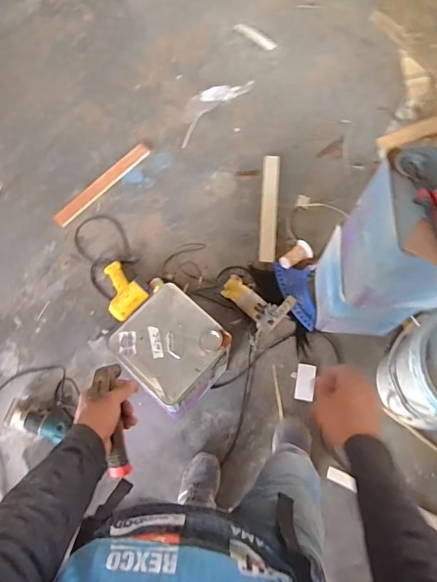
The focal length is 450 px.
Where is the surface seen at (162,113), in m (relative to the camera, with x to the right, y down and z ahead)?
(-0.211, -0.669, 1.675)

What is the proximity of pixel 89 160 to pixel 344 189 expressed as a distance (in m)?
0.933

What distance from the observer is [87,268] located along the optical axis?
1.538 m

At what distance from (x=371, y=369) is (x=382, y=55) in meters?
1.125

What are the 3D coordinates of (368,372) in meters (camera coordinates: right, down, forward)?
(0.494, 0.267, 1.493)

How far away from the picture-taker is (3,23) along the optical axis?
5.592 ft

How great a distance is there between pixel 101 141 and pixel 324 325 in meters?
1.030

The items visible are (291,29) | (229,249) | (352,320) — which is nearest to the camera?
(352,320)

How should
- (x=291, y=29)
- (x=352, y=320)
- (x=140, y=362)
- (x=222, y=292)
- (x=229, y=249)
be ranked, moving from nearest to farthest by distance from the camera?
(x=140, y=362)
(x=352, y=320)
(x=222, y=292)
(x=229, y=249)
(x=291, y=29)

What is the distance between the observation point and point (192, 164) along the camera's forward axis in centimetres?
164.0

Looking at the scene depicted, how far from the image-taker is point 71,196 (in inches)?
62.39

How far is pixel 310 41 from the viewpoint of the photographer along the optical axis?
1.724 m

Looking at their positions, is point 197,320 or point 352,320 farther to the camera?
point 352,320

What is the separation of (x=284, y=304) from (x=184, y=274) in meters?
0.340

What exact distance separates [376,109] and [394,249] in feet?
3.468

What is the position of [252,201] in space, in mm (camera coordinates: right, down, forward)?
(123, -319, 1600)

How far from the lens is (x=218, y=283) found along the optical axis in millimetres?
1473

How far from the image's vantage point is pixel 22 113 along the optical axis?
1.620 metres

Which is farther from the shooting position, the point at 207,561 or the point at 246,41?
the point at 246,41

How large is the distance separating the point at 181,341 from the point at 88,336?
0.474m

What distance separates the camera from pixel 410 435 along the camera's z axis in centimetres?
132.9

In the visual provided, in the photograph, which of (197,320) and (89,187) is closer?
(197,320)

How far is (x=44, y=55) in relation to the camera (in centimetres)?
167.9
